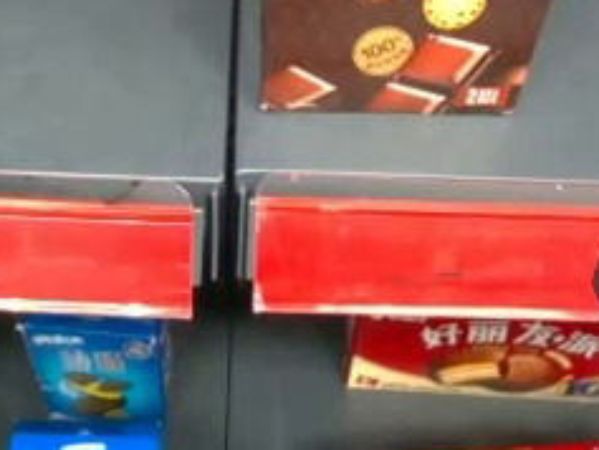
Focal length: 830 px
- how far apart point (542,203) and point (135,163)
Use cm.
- 14.3 cm.
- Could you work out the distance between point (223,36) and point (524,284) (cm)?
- 15.2 cm.
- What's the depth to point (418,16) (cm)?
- 28.8 cm.
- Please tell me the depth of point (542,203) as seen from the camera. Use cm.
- 30.1 cm.
